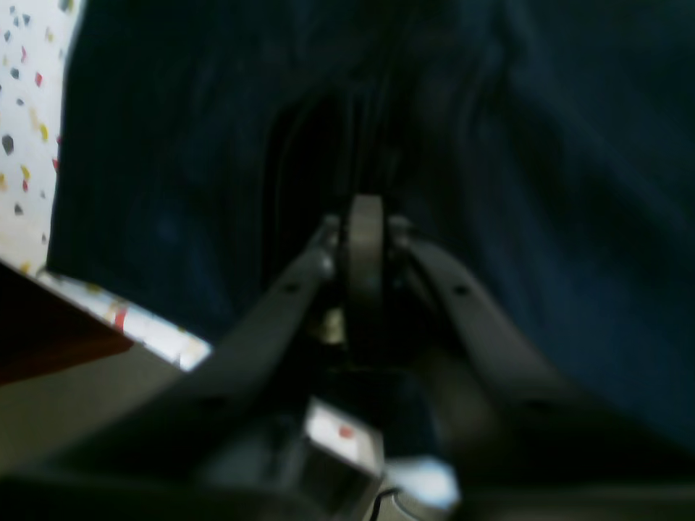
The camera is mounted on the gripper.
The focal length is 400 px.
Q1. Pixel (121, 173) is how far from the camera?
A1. around 23.2 cm

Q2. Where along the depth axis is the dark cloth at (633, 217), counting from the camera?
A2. around 14.9 cm

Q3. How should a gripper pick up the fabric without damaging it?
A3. Pinch a raised fold gently.

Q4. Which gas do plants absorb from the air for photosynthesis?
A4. Carbon dioxide.

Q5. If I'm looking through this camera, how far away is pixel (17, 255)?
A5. around 30.5 cm

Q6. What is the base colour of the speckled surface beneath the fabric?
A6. The base colour of the speckled surface is white.

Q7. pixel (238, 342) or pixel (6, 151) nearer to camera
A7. pixel (238, 342)

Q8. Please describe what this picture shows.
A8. The picture shows a blurred, dark gripper in front of a large piece of dark blue cloth, which lies on a white surface with multicoloured speckles.

